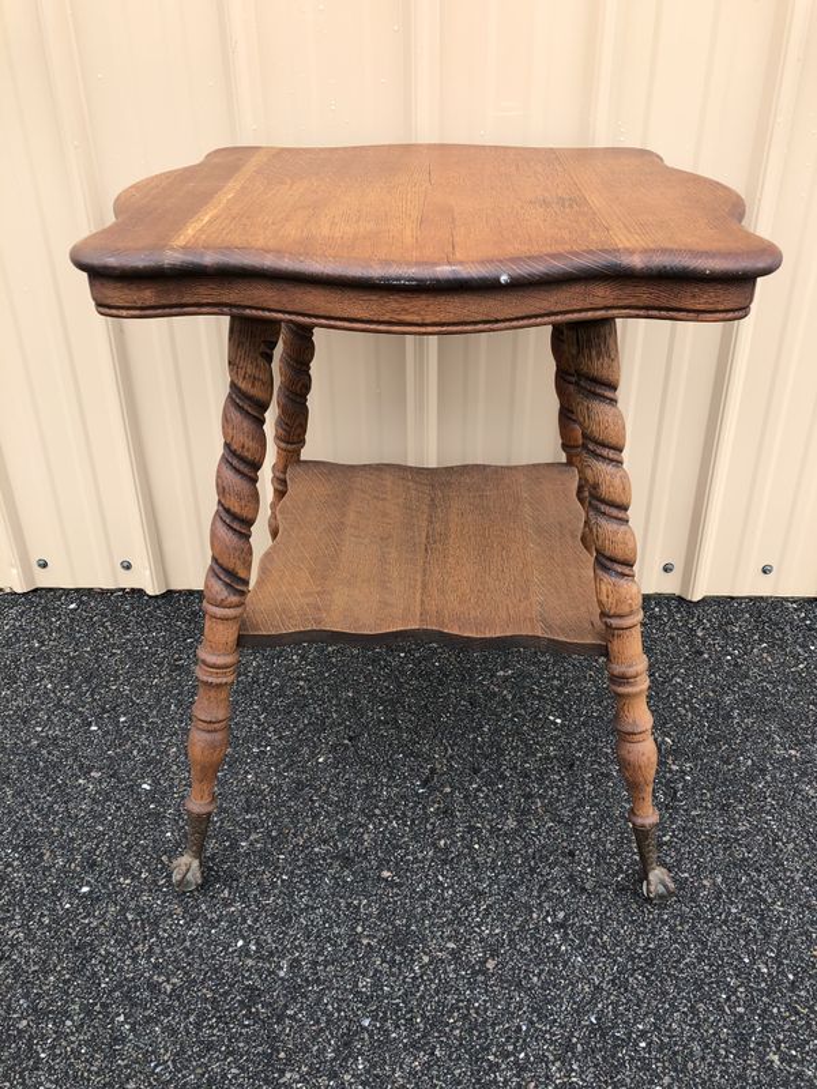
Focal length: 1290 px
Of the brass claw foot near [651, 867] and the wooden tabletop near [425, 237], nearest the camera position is the wooden tabletop.
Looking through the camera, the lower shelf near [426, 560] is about 1.41 m away.
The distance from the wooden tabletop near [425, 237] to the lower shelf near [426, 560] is 0.43 m.
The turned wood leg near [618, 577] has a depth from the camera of 1.22 m.
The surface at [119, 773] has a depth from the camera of 1.47 m.
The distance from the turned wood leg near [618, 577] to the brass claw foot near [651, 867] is 0.31 m.
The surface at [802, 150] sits 1.50 m from the camera.
